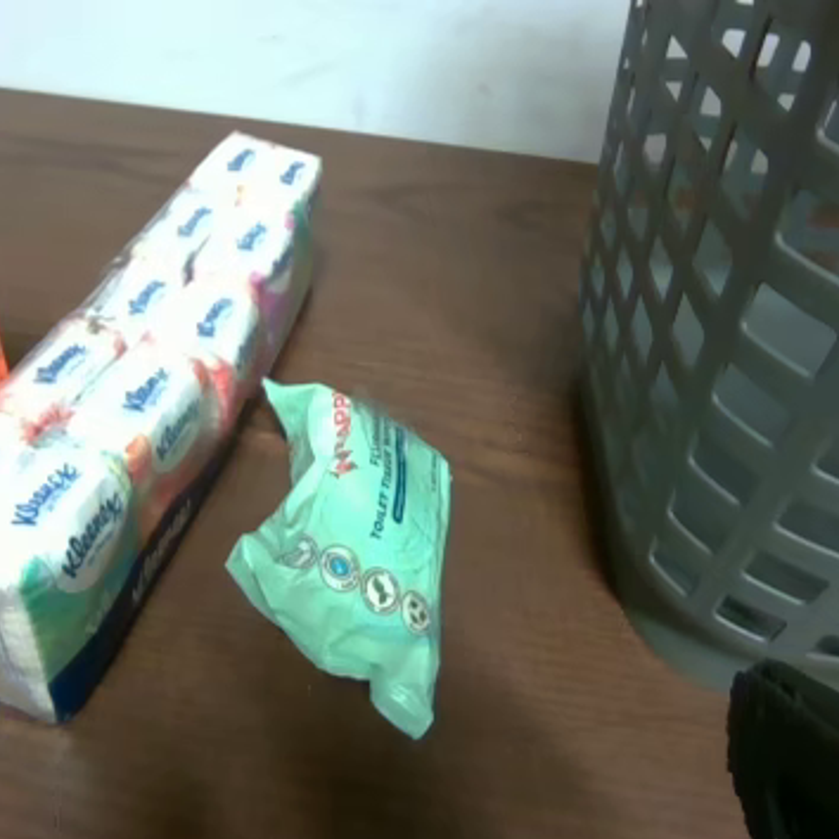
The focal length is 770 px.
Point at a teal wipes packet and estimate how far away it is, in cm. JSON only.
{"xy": [337, 565], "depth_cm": 22.8}
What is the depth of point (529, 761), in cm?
24.0
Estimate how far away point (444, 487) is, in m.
0.274
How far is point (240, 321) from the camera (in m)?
0.303
